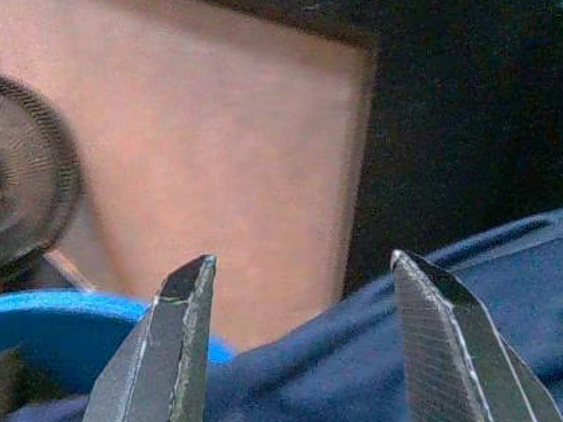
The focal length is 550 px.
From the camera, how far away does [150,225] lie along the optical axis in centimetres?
83.7

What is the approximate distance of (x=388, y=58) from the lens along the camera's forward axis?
443 millimetres

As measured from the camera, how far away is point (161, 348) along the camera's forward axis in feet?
0.259

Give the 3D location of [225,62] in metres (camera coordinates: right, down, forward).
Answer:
(-0.059, -0.160, 0.579)

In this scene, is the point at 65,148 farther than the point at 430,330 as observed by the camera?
Yes

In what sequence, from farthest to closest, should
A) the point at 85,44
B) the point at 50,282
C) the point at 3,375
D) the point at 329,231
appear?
the point at 50,282
the point at 85,44
the point at 329,231
the point at 3,375

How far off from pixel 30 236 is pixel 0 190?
8.2 cm

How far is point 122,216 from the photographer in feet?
2.917

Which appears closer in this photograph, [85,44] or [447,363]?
[447,363]

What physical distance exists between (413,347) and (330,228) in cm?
47.5

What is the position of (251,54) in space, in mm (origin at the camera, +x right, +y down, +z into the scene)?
(-30, -160, 550)

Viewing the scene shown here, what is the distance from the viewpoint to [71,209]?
0.839 m

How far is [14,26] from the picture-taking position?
889 mm

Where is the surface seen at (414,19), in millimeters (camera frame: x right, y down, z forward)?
(100, -144, 413)

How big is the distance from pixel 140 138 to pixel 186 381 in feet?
2.373

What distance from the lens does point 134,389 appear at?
7.3 centimetres

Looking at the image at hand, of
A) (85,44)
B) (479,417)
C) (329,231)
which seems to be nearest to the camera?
(479,417)

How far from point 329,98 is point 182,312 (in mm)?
440

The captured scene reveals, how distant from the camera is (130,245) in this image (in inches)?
35.68

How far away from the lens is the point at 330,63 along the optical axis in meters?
0.487

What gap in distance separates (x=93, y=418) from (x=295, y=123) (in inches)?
19.35

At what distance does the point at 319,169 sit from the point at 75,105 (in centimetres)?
49.5

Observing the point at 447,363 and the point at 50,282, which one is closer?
the point at 447,363
